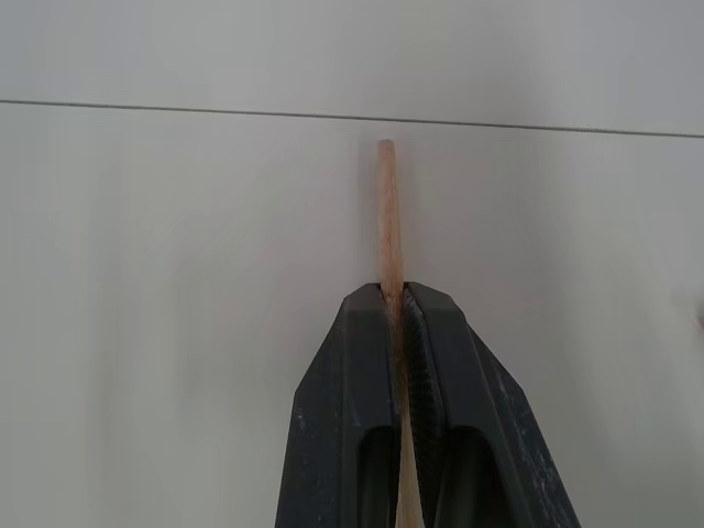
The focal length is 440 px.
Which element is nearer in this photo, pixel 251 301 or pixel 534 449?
pixel 534 449

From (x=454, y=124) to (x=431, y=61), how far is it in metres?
0.023

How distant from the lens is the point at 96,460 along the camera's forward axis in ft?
0.335

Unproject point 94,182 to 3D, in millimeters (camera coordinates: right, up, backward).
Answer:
(-73, 24, -122)

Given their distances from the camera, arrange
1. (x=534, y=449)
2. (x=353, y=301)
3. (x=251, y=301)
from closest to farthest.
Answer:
(x=534, y=449) → (x=353, y=301) → (x=251, y=301)

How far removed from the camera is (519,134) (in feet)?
0.415

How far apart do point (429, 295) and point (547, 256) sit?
0.160 ft

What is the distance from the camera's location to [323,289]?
0.109 meters

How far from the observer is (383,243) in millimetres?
108

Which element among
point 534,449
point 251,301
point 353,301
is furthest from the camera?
point 251,301

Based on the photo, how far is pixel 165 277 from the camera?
11.3cm

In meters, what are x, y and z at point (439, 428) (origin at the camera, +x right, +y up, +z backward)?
(0.012, -0.023, -0.061)

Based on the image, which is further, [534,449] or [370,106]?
[370,106]

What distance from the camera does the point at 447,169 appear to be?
121mm

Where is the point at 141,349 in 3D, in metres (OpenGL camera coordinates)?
(-0.053, -0.021, -0.108)

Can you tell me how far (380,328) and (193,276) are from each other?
60 millimetres

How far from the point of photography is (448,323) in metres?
0.073

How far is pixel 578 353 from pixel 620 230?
37 mm

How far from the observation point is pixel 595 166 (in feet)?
0.406

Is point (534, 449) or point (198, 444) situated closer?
point (534, 449)

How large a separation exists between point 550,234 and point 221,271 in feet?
0.289

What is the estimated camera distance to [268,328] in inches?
4.21
